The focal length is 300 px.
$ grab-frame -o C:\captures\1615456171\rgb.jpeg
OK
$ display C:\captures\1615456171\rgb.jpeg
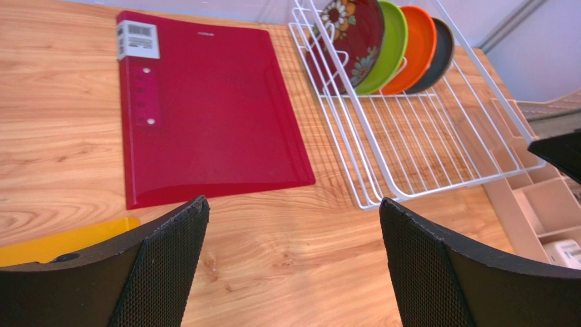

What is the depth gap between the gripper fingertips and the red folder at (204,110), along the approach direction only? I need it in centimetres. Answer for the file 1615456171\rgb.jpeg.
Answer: 25.0 cm
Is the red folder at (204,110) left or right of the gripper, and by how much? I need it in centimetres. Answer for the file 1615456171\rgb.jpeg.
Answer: 13.0 cm to the left
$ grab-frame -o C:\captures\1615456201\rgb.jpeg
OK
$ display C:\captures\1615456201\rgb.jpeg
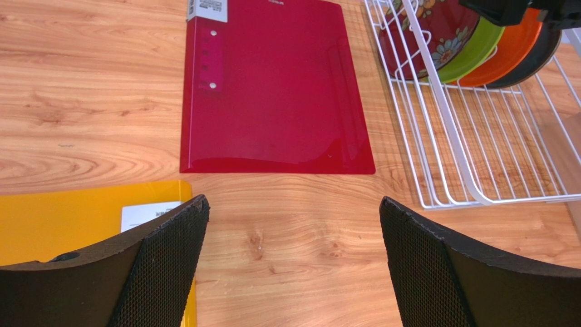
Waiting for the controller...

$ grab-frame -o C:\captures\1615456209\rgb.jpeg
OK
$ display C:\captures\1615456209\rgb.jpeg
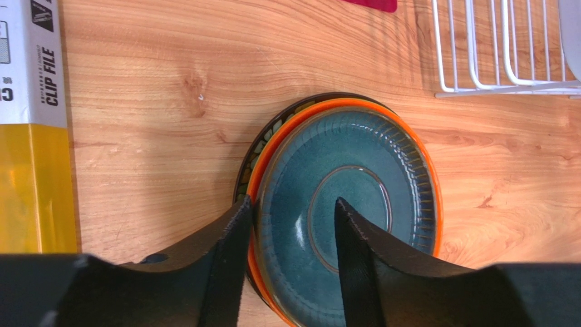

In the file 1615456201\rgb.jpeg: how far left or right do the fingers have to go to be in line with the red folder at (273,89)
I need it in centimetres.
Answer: 3.0 cm to the left
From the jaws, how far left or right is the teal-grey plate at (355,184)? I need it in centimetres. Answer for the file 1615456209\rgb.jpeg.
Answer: 4.0 cm to the right
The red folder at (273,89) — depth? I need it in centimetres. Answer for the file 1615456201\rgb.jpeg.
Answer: 39.7 cm
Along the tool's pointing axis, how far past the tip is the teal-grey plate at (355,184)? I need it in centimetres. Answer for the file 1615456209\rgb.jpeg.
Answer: 3.3 cm
